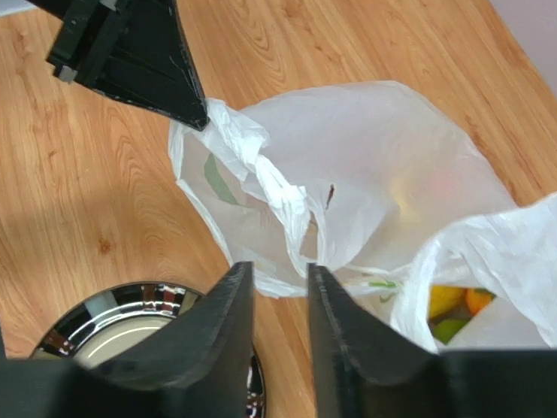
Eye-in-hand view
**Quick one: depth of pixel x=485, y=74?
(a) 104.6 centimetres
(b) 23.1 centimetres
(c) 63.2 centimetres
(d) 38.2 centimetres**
(c) 63.2 centimetres

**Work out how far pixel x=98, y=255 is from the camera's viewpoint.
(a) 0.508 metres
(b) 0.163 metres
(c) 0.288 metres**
(a) 0.508 metres

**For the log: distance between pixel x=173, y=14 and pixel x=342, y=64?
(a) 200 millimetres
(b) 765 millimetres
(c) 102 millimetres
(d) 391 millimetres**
(d) 391 millimetres

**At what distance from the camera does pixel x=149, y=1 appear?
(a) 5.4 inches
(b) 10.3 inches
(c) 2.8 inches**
(b) 10.3 inches

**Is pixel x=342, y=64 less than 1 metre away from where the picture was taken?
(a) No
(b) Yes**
(b) Yes

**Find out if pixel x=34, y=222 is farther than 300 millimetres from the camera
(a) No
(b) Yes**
(b) Yes

